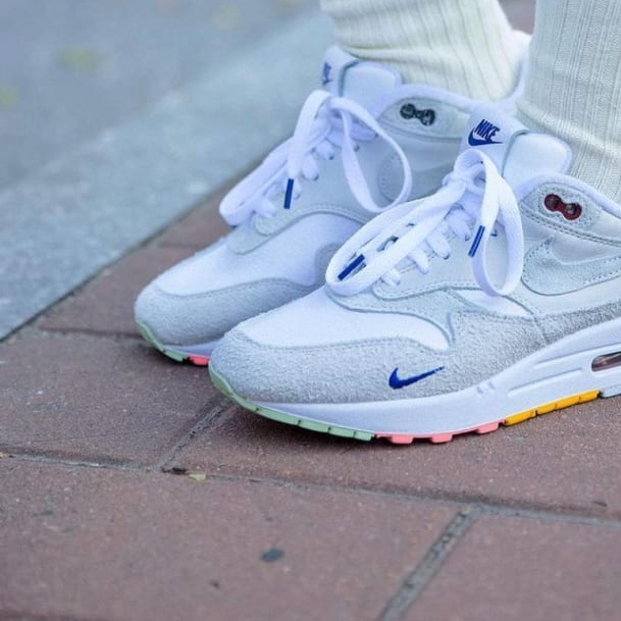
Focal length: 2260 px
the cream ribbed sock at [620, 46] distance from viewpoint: 100.5cm
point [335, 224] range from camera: 109.2cm
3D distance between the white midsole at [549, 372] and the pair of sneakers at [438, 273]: 6.8cm
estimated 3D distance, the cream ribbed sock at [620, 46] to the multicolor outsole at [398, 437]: 20.0cm
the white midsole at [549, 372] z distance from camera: 102.8cm
